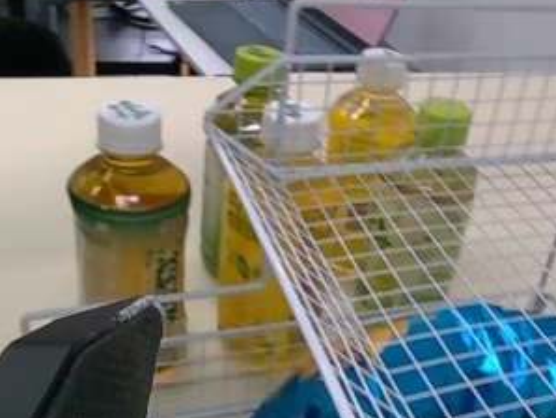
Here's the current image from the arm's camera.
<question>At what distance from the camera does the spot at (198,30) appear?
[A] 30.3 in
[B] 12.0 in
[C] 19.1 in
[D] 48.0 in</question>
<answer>D</answer>
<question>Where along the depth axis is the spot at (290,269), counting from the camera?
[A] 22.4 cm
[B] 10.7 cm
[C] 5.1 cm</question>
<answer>A</answer>
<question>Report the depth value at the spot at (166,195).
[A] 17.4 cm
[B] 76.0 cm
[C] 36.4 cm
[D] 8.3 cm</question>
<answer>C</answer>
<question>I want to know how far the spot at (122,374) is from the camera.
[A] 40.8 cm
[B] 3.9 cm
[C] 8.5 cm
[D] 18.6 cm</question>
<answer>C</answer>
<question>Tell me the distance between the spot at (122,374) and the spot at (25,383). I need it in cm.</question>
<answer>1.6 cm</answer>
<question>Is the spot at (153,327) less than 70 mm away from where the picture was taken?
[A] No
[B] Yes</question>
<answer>A</answer>
